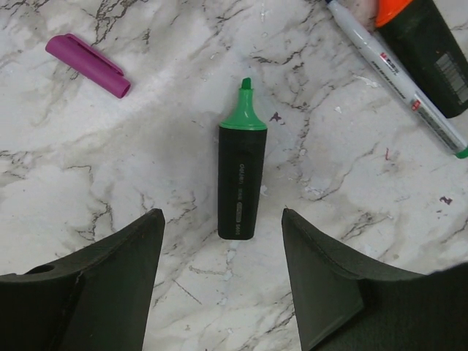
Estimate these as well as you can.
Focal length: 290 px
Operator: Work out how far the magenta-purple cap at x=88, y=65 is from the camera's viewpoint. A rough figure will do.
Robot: 147mm
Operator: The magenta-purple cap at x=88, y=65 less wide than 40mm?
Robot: yes
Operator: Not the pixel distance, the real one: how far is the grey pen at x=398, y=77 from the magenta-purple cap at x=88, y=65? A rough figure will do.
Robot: 169mm
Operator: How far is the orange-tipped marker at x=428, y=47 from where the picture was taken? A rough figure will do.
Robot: 151mm
